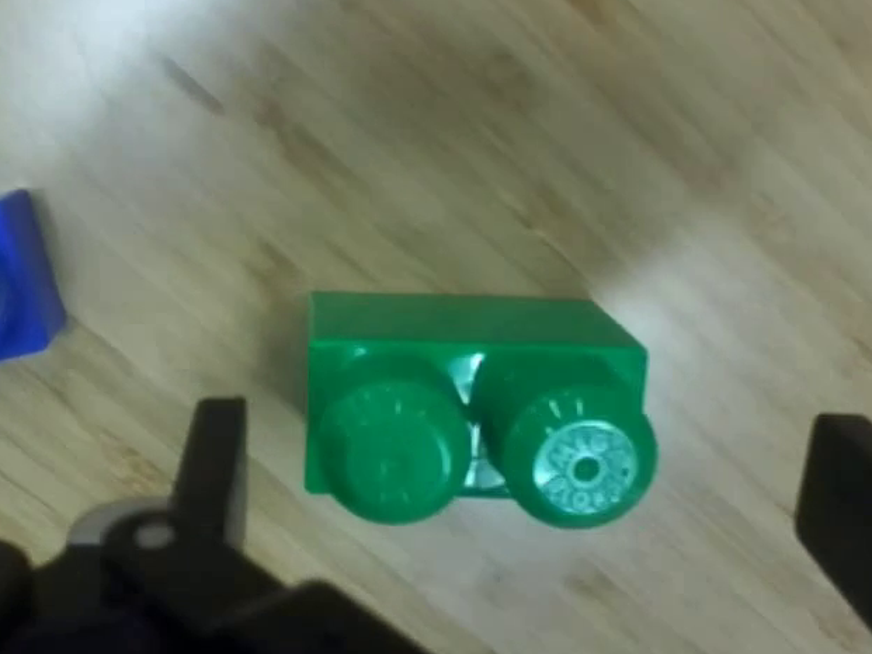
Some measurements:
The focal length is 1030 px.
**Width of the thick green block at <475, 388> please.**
5.6 cm

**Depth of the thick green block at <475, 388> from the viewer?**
The depth is 18.4 cm.

